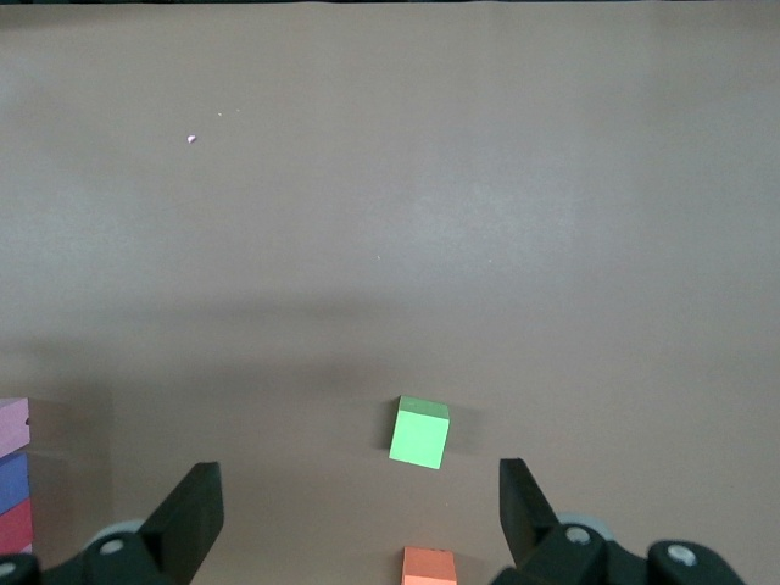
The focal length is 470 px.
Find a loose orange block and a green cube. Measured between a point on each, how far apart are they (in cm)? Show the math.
Loose orange block: pixel (429, 566), depth: about 58.0 cm
Green cube: pixel (419, 434), depth: about 54.3 cm
Gap across the image: about 17.6 cm
Depth gap = 58.0 - 54.3 = 3.7 cm
Distance = sqrt(gap across the image^2 + depth gap^2) = sqrt(17.6^2 + 3.7^2) = 18.0 cm
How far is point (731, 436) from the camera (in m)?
0.593
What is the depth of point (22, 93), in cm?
57.2
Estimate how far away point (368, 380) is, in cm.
59.4
